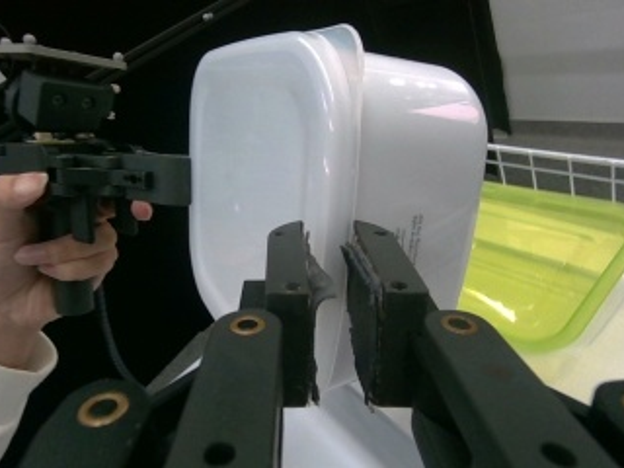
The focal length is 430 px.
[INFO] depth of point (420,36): 148.7 centimeters
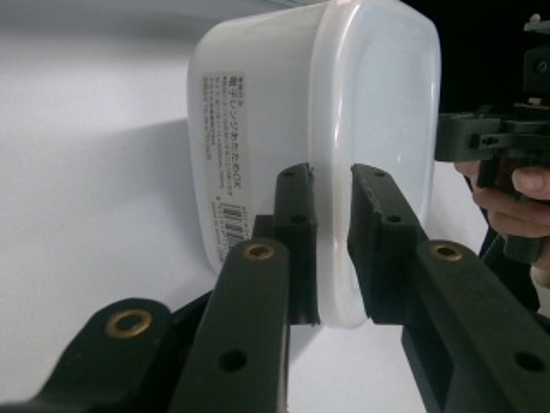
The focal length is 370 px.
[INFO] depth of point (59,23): 15.2 centimeters
